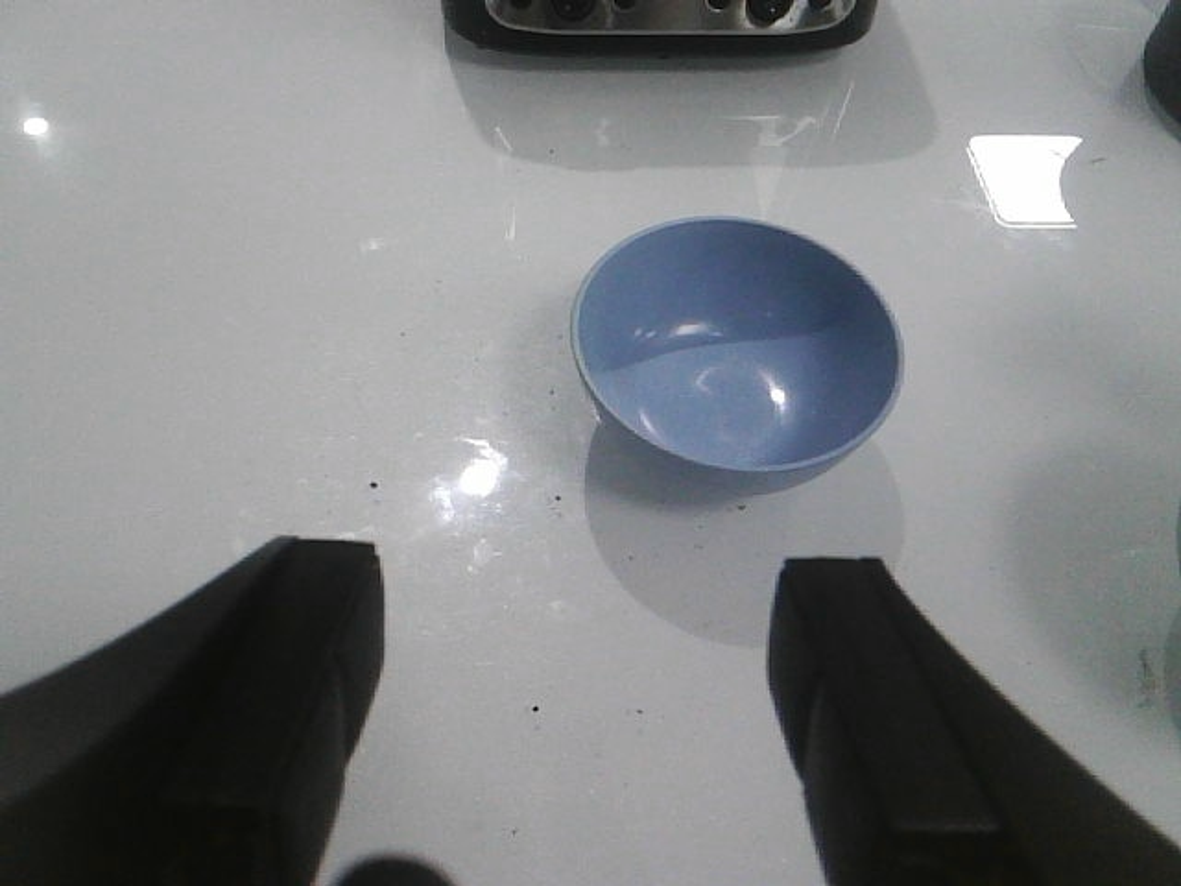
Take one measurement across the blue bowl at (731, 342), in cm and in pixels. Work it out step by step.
Physical size ≈ 13.3 cm
Edges: (584, 284), (891, 407)
Size in pixels = sqrt((891 - 584)^2 + (407 - 284)^2) = 331 px
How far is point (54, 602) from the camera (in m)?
0.348
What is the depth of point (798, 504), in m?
0.388
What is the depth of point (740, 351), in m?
0.430
